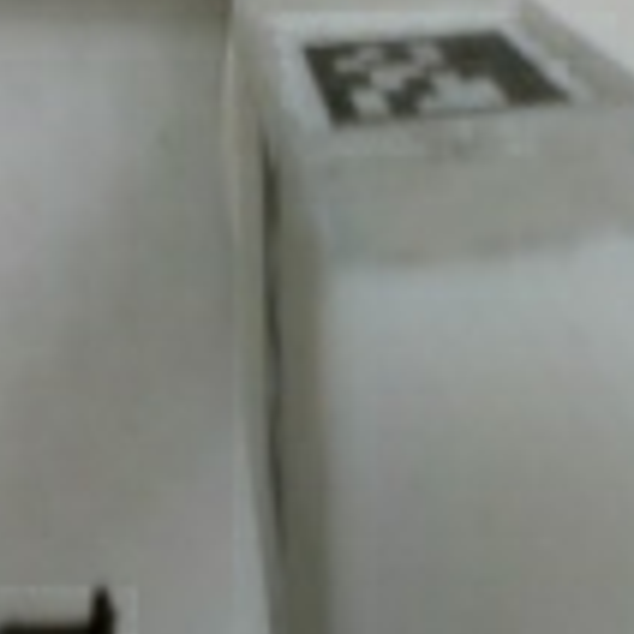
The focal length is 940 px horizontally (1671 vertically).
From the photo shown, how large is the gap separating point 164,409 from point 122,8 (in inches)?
1.56

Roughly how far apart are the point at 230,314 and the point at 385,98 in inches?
3.41

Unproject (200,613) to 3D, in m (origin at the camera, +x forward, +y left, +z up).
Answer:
(0.173, 0.021, -0.030)

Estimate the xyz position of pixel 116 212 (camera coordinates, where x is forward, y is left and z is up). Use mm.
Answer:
(159, 34, 10)

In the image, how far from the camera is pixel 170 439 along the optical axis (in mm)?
167

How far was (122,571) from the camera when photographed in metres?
0.171

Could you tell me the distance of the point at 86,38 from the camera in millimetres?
153

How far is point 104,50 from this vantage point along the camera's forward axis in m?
0.154

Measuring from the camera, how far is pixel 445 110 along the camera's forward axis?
0.077 metres

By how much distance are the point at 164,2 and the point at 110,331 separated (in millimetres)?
33

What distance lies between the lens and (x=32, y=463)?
0.544ft

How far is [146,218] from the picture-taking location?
0.159 metres

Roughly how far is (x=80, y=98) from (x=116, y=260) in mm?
16

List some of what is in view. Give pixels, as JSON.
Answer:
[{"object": "leg", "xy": [499, 433]}]

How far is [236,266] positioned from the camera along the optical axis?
6.35 inches
